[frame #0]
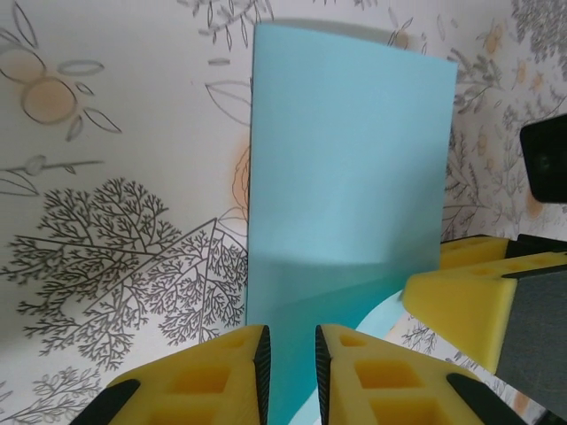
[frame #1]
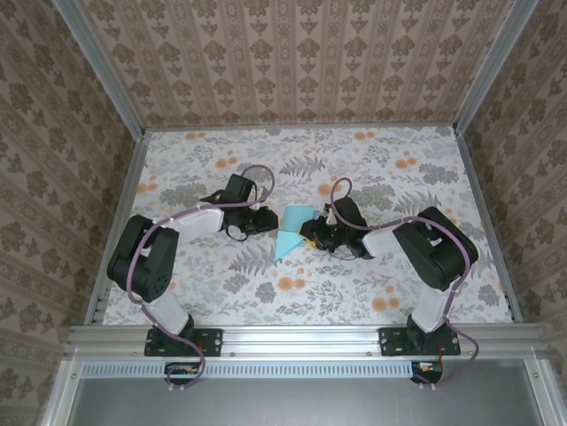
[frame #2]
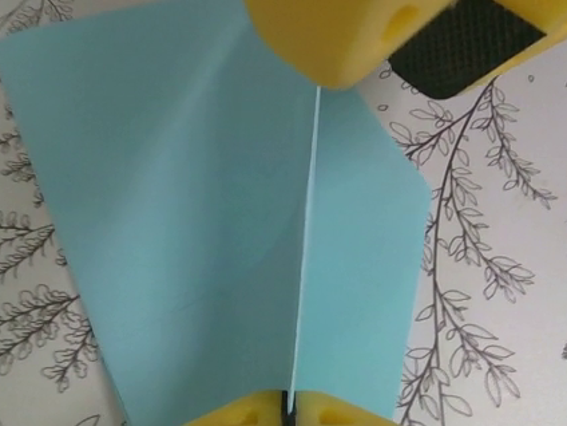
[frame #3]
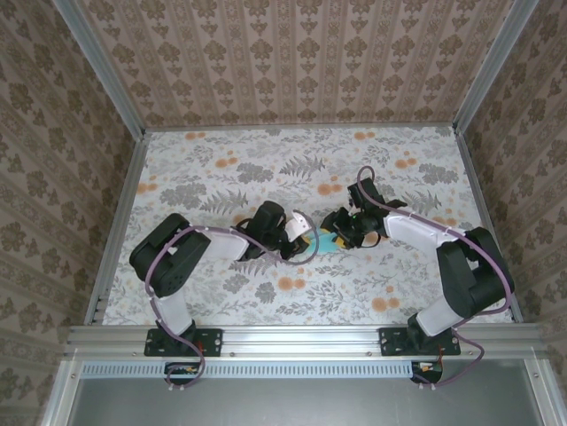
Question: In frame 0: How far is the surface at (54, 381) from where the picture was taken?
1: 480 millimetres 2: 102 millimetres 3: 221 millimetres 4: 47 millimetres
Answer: 2

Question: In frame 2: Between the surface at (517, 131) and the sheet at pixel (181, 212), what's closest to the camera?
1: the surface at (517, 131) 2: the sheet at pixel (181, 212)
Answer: 2

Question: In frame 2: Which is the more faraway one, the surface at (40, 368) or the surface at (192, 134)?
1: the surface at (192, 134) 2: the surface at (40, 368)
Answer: 1

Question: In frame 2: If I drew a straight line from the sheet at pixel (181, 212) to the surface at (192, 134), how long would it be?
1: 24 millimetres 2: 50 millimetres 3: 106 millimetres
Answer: 1

